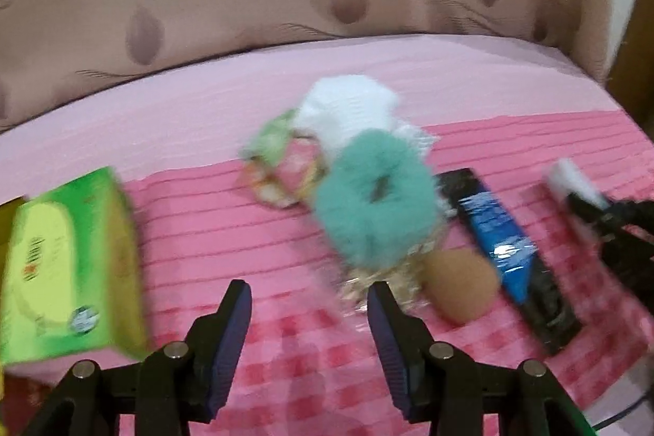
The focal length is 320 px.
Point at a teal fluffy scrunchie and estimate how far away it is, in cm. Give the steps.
Location: (376, 209)
Opposite edges: (339, 156), (413, 246)
Span in pixels = √((413 - 339)² + (246 - 156)²) = 117 px
Real span ≈ 7.0 cm
Distance from the camera = focal length · real span / span in pixels = 320 · 7.0 / 117 = 19.1 cm
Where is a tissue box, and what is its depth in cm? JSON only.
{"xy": [71, 275], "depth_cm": 14.2}
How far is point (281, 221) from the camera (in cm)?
23.9
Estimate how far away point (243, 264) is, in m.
0.217
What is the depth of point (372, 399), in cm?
15.7
